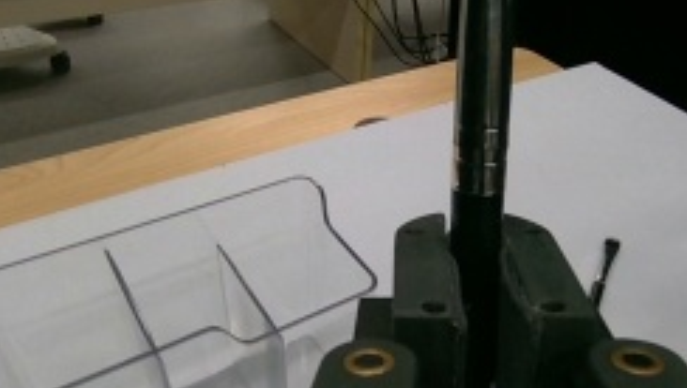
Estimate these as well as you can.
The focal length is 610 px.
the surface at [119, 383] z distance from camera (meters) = 0.19
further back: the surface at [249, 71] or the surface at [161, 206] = surface at [249, 71]
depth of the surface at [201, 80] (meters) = 1.83
